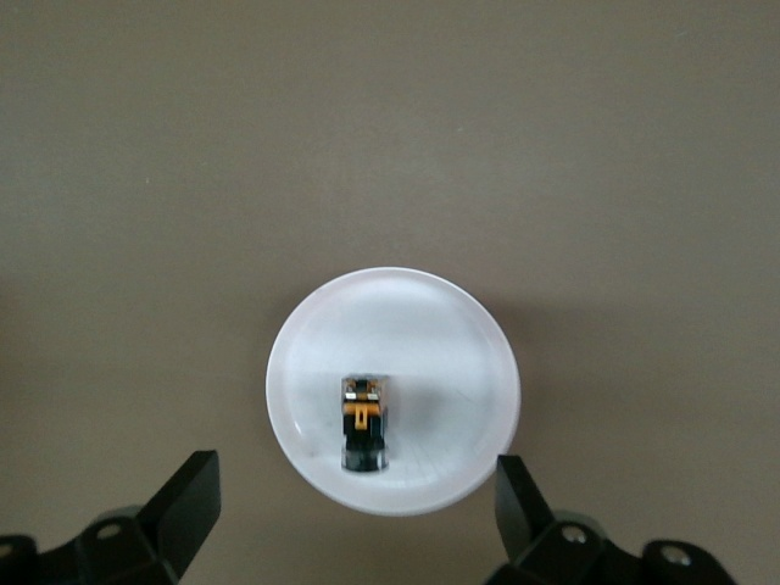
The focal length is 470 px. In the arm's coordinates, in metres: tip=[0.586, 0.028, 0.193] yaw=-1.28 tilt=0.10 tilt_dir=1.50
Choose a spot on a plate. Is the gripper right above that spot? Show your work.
Plate: pixel (405, 326)
Going straight down, the gripper lands at: (401, 353)
Gap right in the picture ≈ 0.003 m
Gap up in the picture ≈ 0.021 m
Picture right, in the arm's axes = (cos(yaw), sin(yaw)) = (cos(-1.28), sin(-1.28)) = (0.287, -0.958)
Picture up, in the arm's axes = (-sin(yaw), cos(yaw)) = (0.958, 0.287)
Move = gap right · picture right + gap up · picture up = 0.003 · (0.287, -0.958) + 0.021 · (0.958, 0.287) = (0.021, 0.003) m
New position = tip + move = (0.586, 0.028) + (0.021, 0.003) = (0.607, 0.031) m
Length of the move = √(0.021² + 0.003²) = 0.021 m
Lined up (within 0.02 m)? 0.021 ≥ 0.02, so no
